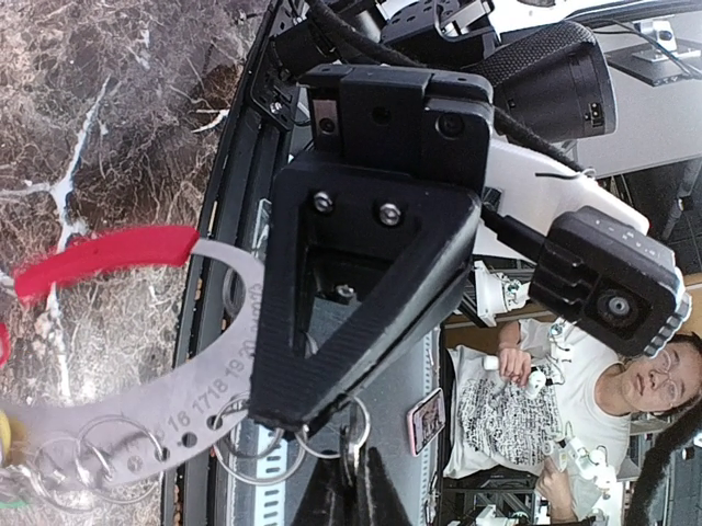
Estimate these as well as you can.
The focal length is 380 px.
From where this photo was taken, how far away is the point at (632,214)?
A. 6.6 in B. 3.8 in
B. 3.8 in
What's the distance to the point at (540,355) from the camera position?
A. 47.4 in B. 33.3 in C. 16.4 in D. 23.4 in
B. 33.3 in
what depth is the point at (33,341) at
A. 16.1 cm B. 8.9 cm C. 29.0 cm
A. 16.1 cm
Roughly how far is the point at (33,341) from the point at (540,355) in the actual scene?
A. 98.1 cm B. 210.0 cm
A. 98.1 cm
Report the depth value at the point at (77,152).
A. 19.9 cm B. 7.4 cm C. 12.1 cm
A. 19.9 cm
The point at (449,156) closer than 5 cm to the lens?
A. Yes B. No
B. No
